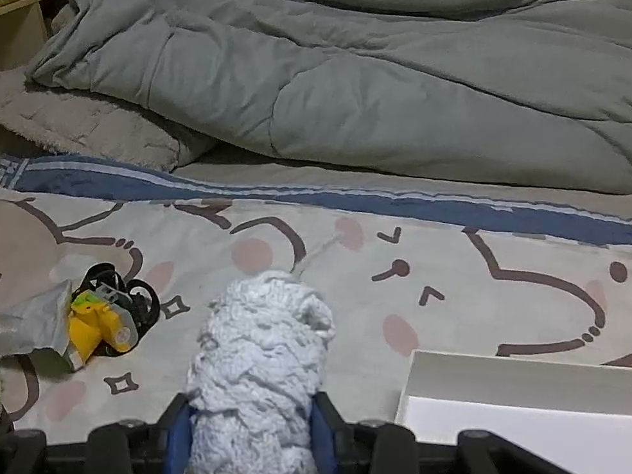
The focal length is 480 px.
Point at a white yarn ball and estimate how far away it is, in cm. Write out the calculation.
Position in the image: (261, 362)
Opposite edges: (186, 391), (311, 404)
Size in the image = sqrt((311 - 186)^2 + (404 - 391)^2) = 126 px
Actual size ≈ 3.4 cm
Depth = focal length * actual size / size in the image = 480 * 3.4 / 126 = 13.0 cm
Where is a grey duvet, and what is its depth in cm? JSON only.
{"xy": [546, 84], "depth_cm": 54.9}
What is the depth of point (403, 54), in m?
0.641
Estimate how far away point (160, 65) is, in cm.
64.4
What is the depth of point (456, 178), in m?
0.612
